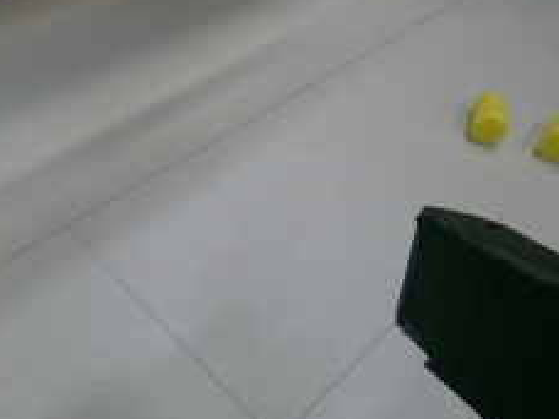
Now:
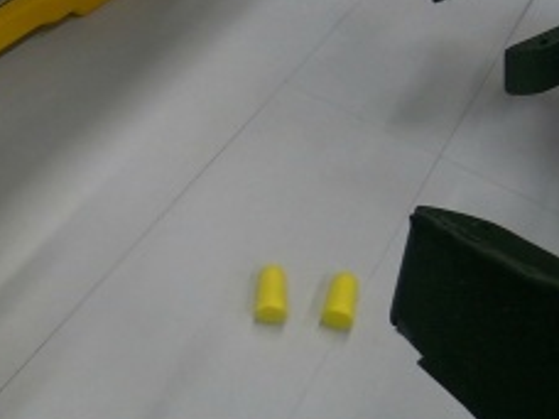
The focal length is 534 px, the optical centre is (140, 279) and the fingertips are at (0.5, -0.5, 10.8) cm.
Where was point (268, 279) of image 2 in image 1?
[487, 99]
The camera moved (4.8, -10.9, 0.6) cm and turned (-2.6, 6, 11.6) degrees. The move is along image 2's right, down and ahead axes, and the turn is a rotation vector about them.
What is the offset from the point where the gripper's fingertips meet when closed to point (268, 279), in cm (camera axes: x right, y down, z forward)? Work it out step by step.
In image 1: (487, 99)
Lens distortion: small
Without the rotation = (487, 99) rotated by (2.6, -6, -11.6) degrees = (375, 24)
Shift in y = 24 − 279 = -255 px
Pixels from centre = 24 − 279 = -255 px
Depth = (focal length × move down − pixels from centre × move ahead) / shift = (534 × (-10.9) − (-255) × 0.6) / (-255) = (-5820.6 − (-153)) / (-255) = -5667.6 / (-255) = 22.2 cm
Right of the camera = (x − centre x) × depth / focal length = (268 − 140) × 22.2 / 534 = 5.3 cm
Down from the camera = (y − centre y) × depth / focal length = (279 − 279) × 22.2 / 534 = 0.0 cm
From the fingertips = (right, down, depth) − fingertips = (5.3, 0.0, 22.2) − (0.5, -0.5, 10.8) = (4.8, 0.5, 11.4) cm
Between the fingers? no
